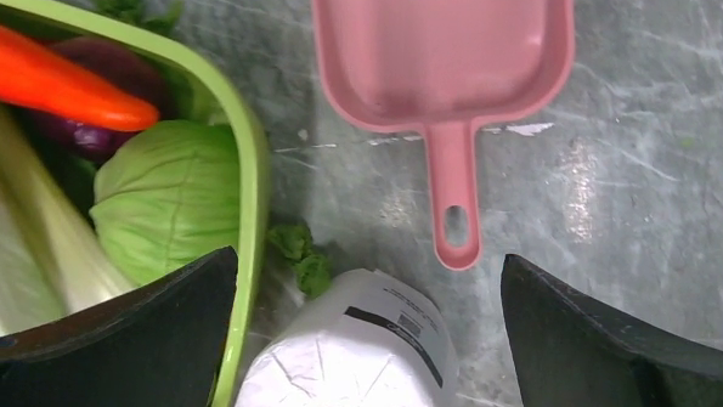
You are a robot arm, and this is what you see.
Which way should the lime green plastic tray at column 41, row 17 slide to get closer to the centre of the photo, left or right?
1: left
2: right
2
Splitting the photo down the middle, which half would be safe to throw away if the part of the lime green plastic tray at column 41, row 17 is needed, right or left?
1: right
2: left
1
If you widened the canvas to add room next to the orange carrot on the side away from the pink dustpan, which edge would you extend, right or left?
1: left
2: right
1
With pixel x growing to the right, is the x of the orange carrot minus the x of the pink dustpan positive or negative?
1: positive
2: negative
2
